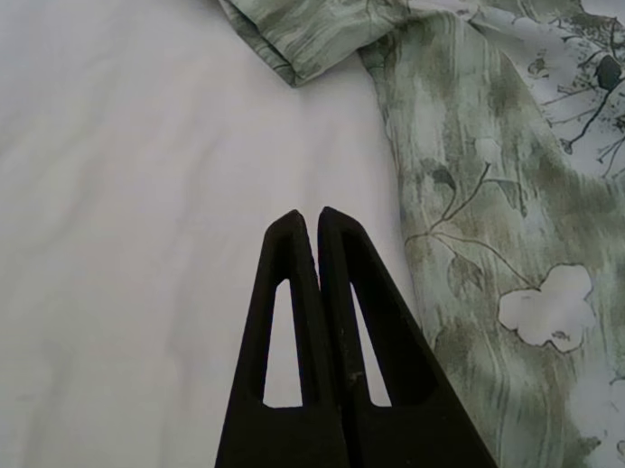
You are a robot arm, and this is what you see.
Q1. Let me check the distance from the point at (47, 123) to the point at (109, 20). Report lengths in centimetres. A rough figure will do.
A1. About 9 centimetres.

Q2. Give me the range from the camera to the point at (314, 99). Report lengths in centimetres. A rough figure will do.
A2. About 34 centimetres.

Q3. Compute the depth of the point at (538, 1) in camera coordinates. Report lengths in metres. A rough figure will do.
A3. About 0.38 metres.

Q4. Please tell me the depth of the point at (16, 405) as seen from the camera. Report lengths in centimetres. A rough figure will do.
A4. About 25 centimetres.

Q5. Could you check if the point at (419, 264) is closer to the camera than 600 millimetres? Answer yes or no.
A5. Yes.

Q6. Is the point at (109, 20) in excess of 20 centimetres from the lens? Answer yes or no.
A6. Yes.

